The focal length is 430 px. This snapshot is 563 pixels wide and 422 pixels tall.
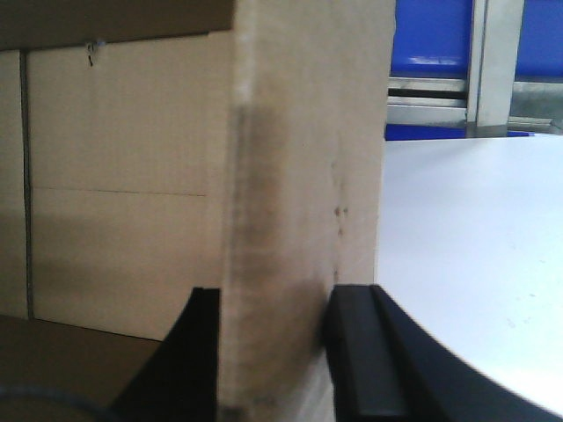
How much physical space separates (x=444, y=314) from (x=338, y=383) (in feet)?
1.54

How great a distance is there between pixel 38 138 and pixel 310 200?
0.39 m

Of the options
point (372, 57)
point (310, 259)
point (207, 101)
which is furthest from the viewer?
point (207, 101)

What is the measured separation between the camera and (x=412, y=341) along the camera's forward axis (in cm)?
8.0

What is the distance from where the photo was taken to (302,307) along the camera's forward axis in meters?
0.09

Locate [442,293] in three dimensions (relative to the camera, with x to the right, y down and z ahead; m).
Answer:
(0.188, 0.114, 0.505)

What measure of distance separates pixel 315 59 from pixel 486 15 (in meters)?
0.61

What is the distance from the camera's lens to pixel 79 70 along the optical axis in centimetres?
38.7

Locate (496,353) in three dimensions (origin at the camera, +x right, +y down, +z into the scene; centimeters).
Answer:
(21.5, 15.9, 43.6)

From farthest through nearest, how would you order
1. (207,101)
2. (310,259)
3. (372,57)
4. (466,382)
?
(207,101)
(372,57)
(310,259)
(466,382)

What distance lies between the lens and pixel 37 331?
39.0cm

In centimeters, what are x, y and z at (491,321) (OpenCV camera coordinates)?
(22.0, 13.2, 45.7)

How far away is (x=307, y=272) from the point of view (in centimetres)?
9.3

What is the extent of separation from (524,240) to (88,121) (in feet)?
1.51

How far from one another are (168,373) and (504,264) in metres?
0.48

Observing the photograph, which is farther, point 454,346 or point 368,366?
point 454,346

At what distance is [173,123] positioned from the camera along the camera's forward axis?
0.36m

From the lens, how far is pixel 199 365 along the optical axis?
7.9 centimetres

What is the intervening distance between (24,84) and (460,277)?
489mm

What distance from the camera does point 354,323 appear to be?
9.0cm

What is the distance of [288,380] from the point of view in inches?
3.35

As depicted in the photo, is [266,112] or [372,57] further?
[372,57]

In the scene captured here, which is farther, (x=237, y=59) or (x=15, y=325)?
(x=15, y=325)
